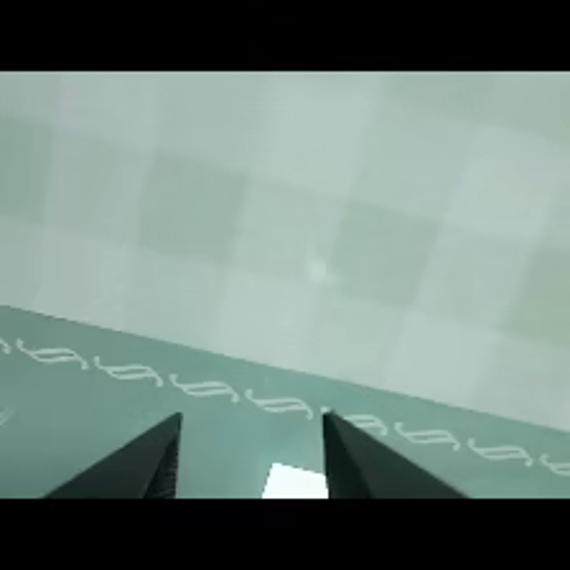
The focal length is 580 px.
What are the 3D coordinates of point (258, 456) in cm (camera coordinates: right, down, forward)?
(0.5, 6.7, 27.9)

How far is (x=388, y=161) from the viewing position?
0.228 metres

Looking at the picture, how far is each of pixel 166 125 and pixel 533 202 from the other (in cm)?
14.7

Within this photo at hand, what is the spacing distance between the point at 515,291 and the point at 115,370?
0.579 ft

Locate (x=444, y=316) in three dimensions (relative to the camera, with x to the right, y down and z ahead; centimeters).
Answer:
(8.4, 0.0, 24.9)

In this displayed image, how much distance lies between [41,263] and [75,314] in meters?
0.026

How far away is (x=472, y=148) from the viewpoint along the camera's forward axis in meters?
0.225

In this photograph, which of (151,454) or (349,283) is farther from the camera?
(349,283)

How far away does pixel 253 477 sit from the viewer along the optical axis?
0.927 ft

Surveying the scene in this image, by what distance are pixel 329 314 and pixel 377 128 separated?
0.255 feet

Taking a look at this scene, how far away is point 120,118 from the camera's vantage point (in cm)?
22.7

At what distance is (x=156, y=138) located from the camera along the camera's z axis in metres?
0.229

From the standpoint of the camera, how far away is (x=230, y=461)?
280mm

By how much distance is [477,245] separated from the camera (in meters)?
0.238

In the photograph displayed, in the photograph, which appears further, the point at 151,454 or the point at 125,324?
the point at 125,324

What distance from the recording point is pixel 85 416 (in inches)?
10.82

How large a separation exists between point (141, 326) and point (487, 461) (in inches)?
6.77

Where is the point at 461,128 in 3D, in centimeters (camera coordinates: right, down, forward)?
(8.1, -7.2, 22.2)

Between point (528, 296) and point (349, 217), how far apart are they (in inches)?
3.24

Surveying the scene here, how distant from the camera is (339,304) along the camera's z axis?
25.0 cm

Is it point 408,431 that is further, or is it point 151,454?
point 408,431

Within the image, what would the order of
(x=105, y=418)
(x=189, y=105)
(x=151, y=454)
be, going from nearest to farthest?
(x=151, y=454)
(x=189, y=105)
(x=105, y=418)

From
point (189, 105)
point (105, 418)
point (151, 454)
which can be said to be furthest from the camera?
point (105, 418)
